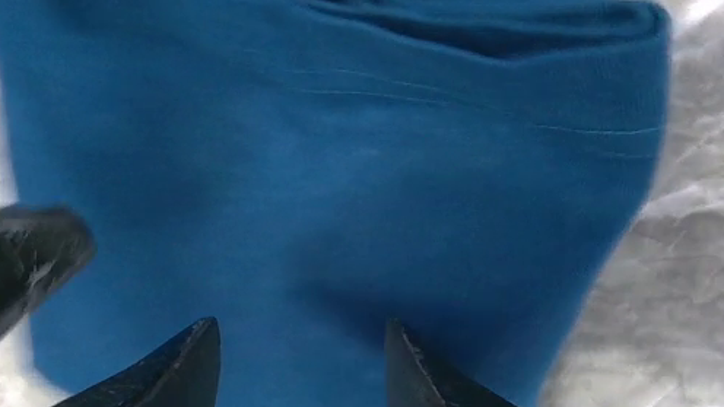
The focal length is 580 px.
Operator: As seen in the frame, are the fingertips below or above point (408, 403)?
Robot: above
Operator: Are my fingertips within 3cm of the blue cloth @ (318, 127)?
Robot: no
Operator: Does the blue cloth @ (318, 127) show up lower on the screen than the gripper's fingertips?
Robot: no
